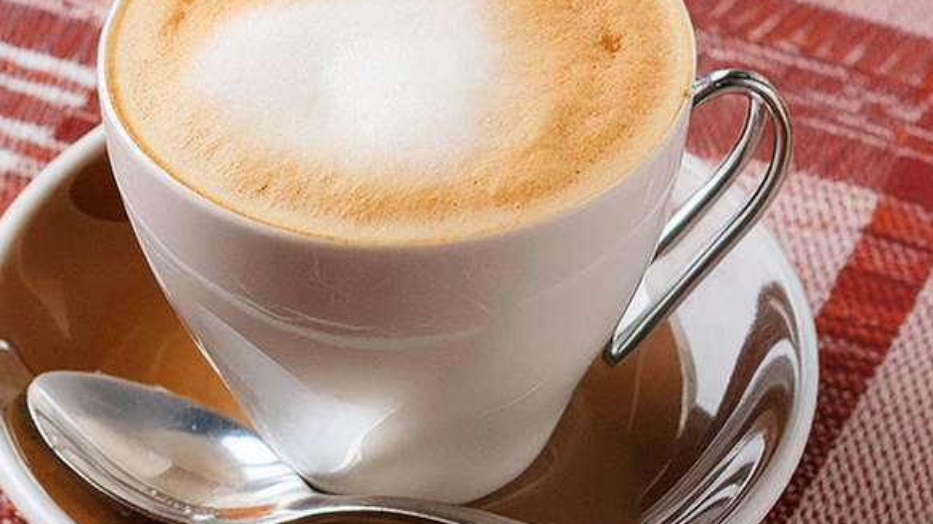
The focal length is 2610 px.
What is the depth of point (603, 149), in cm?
41.5
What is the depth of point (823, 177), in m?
0.528
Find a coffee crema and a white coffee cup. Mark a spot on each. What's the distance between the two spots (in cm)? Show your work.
Coffee crema: at (398, 55), depth: about 43.0 cm
White coffee cup: at (430, 306), depth: about 40.7 cm
Difference in the image plane: about 4.0 cm
Depth difference = 43.0 - 40.7 = 2.3 cm
Straight-line distance = sqrt(difference in the image plane^2 + depth difference^2) = sqrt(4.0^2 + 2.3^2) = 4.6 cm
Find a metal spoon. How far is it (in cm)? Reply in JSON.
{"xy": [270, 494], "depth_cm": 44.3}
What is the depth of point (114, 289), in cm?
48.0
